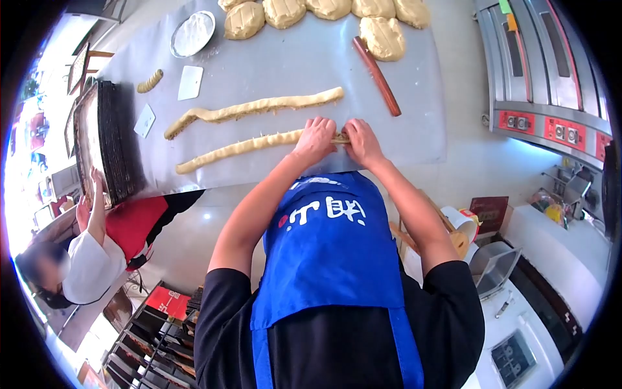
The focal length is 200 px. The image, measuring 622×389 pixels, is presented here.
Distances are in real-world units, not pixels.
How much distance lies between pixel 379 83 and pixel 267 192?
0.447 m

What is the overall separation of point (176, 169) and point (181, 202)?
0.525m

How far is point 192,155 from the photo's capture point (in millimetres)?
609

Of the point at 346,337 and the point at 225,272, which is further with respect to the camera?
the point at 225,272

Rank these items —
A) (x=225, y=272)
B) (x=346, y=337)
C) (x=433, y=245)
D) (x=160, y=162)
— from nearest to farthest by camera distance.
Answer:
(x=346, y=337) < (x=225, y=272) < (x=433, y=245) < (x=160, y=162)

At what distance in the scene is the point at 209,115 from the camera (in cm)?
53.9

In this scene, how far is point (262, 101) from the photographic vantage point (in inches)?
20.85

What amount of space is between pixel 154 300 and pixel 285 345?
2.512 meters

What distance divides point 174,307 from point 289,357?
2259 mm

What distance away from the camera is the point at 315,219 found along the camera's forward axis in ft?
1.264

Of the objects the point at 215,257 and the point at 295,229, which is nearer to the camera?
the point at 215,257

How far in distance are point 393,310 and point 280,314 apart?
0.137 metres

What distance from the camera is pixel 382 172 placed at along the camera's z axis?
487mm

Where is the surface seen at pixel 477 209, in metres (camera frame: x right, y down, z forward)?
(1.602, 0.181, 1.458)

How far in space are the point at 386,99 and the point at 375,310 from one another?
21.34 inches

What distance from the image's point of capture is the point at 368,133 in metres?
0.504

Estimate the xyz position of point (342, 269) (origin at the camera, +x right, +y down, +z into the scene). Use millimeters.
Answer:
(39, 106, 252)

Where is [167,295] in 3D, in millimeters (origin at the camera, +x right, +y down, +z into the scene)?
(-1701, 1222, 1637)

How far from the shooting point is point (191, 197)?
1088mm

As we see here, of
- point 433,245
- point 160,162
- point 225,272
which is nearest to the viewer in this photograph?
point 225,272

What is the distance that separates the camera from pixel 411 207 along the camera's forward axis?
431 millimetres

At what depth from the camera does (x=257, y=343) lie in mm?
185

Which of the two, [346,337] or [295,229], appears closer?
[346,337]
